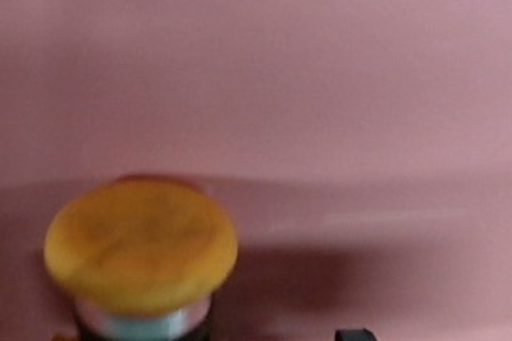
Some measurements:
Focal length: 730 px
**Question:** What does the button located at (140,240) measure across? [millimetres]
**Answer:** 43 millimetres

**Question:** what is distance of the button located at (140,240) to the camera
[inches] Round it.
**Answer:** 6 inches

